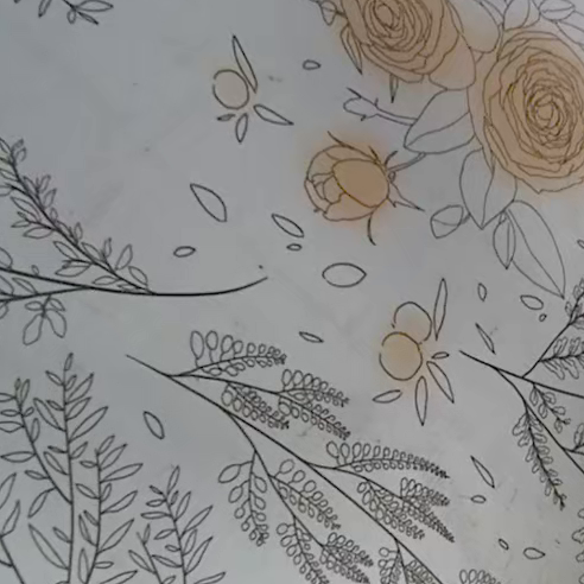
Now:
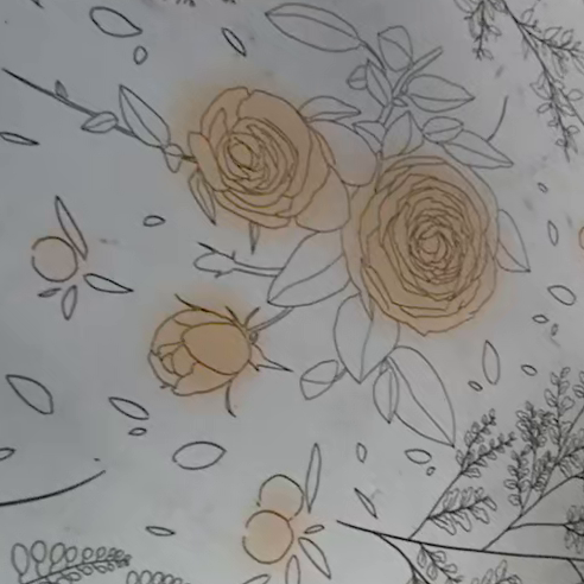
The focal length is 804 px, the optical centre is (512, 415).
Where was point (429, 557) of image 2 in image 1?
[540, 396]
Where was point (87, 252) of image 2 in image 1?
[257, 86]
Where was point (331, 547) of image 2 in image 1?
[455, 374]
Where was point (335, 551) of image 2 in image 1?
[458, 378]
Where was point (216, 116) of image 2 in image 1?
out of view
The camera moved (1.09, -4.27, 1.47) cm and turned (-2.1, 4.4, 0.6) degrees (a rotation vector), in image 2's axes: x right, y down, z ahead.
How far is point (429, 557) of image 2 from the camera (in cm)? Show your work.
Match in image 1: (540, 396)
Lens distortion: small, but non-square pixels can throw off triangulation
Depth ≈ 18.8 cm
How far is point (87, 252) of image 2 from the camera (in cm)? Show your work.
Match in image 1: (257, 86)
Lens distortion: small, but non-square pixels can throw off triangulation
Depth ≈ 14.9 cm
